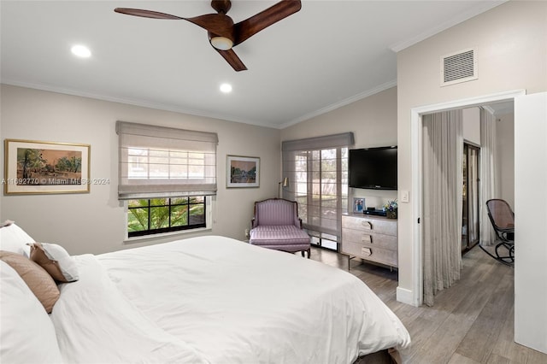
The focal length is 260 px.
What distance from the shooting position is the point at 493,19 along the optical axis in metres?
2.24

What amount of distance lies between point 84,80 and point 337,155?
368 centimetres

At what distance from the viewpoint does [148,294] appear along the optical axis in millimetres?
1519

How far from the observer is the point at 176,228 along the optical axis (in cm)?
419

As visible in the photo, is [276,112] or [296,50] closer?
[296,50]

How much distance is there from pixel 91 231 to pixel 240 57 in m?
2.89

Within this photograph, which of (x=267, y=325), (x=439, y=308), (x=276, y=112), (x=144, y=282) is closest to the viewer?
(x=267, y=325)

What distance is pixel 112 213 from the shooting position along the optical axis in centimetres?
350

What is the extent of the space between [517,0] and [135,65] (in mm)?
3588

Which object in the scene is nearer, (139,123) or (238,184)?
(139,123)

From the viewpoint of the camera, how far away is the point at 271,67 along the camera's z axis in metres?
3.11

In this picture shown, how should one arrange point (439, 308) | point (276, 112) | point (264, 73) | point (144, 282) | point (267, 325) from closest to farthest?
point (267, 325), point (144, 282), point (439, 308), point (264, 73), point (276, 112)

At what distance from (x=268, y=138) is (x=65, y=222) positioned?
3542mm

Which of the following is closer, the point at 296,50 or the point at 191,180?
the point at 296,50

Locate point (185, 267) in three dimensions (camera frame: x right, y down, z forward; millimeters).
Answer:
(-656, 643, 1932)

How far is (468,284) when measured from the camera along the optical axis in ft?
10.6

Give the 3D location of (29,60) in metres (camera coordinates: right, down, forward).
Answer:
(-2.42, -1.21, 2.56)

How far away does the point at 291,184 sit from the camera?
5.16m

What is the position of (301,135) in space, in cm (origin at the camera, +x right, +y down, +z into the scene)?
(55, -92, 511)

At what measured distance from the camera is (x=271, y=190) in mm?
5340

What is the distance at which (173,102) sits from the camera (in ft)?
12.7

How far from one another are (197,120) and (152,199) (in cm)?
147

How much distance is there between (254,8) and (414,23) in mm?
1547
